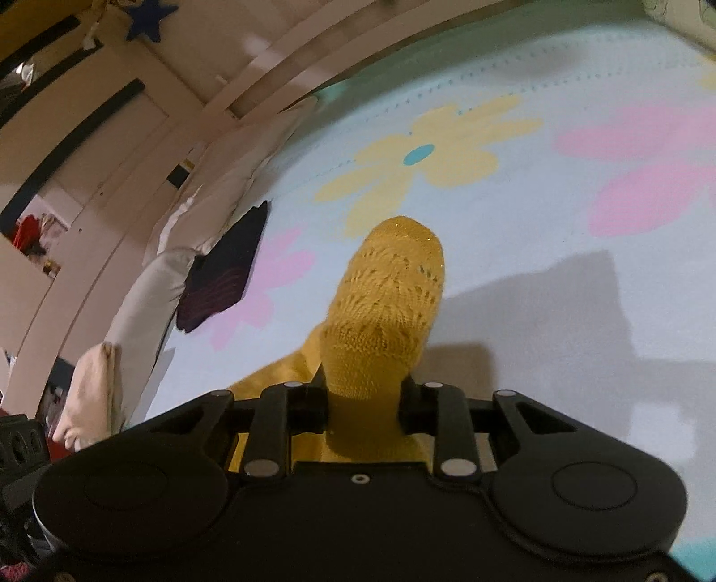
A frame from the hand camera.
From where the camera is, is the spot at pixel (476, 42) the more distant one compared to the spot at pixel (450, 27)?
no
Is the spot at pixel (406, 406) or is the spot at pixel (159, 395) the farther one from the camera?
the spot at pixel (159, 395)
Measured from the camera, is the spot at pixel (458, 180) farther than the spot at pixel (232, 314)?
no
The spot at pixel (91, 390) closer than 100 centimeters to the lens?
yes
